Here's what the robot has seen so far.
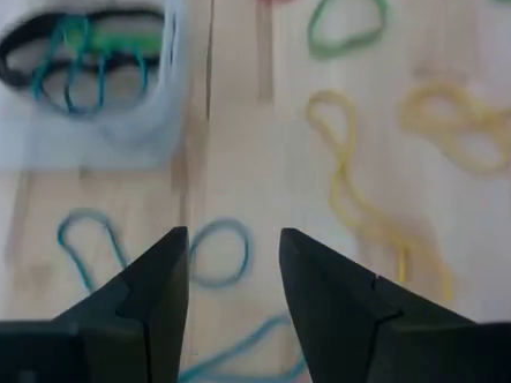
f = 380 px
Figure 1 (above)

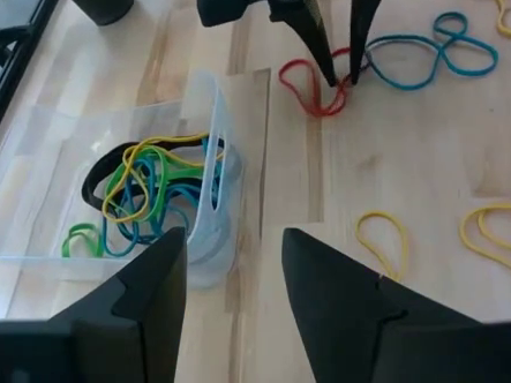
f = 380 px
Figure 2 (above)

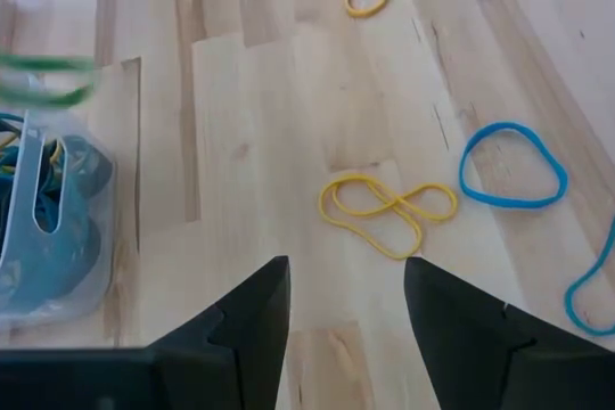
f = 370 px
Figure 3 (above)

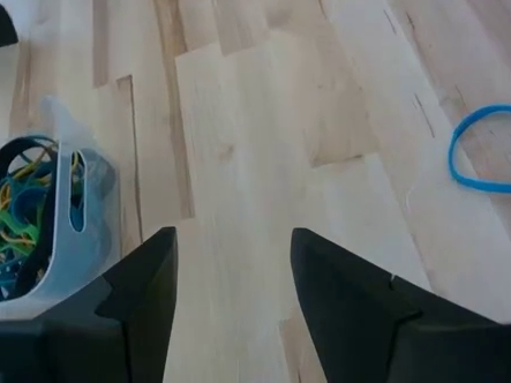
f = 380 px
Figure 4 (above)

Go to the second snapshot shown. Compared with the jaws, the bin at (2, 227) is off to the left.
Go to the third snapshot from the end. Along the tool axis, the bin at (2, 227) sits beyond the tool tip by 9.8 in.
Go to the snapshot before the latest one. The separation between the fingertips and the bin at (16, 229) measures 6.3 in.
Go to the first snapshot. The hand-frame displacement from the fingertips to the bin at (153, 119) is 1.7 in left, 0.2 in up and 6.3 in forward.
